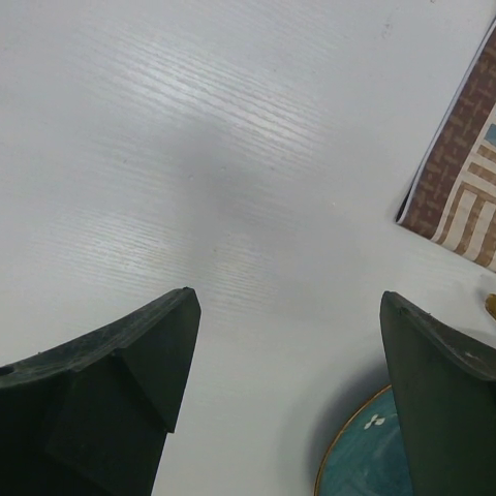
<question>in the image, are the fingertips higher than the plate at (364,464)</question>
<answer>yes</answer>
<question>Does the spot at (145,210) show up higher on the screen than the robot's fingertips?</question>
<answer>yes</answer>
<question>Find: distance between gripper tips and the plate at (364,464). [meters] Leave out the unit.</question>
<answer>0.26</answer>
